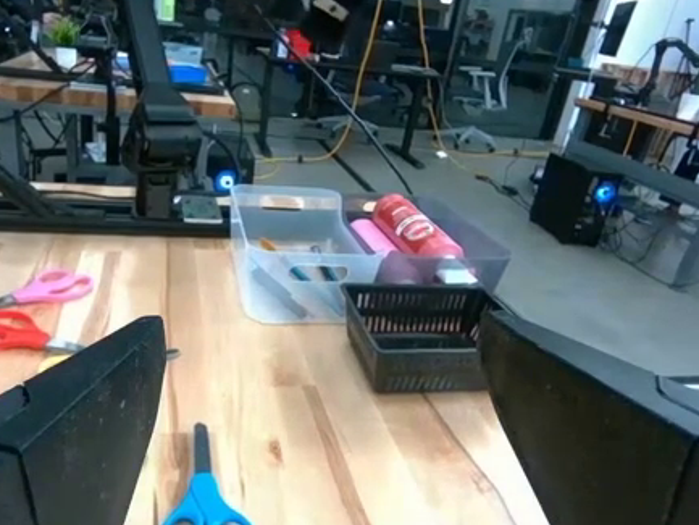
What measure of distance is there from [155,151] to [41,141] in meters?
2.60

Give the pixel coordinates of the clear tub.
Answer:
(312,252)

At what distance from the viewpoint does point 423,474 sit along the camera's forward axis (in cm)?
38.3

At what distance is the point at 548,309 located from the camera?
272.0 cm

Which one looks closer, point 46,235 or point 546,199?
point 46,235

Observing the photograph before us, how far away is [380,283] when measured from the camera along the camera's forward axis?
52.1 cm

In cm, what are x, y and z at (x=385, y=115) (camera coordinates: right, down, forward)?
(32.9, -141.7, 512.1)

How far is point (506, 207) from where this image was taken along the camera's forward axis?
13.910ft

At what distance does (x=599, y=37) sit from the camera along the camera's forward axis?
4.67 m

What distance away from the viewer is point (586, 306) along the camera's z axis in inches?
111.85

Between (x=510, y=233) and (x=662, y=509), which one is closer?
(x=662, y=509)

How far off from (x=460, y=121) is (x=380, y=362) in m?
5.30

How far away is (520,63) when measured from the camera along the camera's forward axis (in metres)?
5.11

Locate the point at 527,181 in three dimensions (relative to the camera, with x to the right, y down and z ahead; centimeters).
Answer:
(155.5, -71.9, 486.3)

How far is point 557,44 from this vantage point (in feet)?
16.69

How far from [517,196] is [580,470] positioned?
4702 mm

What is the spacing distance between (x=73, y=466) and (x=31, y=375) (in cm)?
38.8
